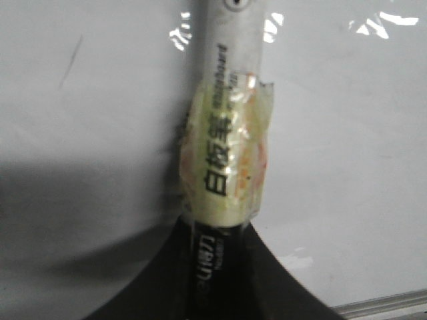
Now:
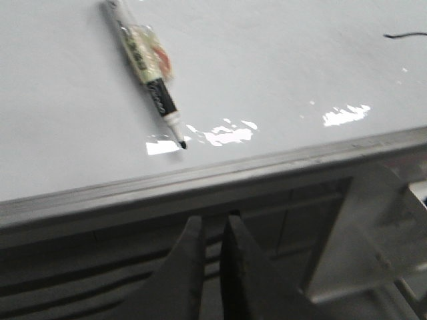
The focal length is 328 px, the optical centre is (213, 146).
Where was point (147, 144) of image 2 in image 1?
hidden
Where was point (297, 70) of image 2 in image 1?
out of view
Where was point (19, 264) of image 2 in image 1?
out of view
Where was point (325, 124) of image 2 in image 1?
out of view
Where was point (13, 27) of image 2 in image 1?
out of view
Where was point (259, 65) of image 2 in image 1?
out of view
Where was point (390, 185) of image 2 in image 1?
out of view
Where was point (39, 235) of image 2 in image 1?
out of view
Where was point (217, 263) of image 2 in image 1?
on the gripper
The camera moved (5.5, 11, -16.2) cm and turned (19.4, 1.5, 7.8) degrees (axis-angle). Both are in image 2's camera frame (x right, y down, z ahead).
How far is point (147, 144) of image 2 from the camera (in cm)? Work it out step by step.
Match in image 1: hidden, so can't triangulate
Estimated depth ≈ 27.5 cm
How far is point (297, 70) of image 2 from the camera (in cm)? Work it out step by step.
Match in image 1: out of view, so can't triangulate
Estimated depth ≈ 31.0 cm
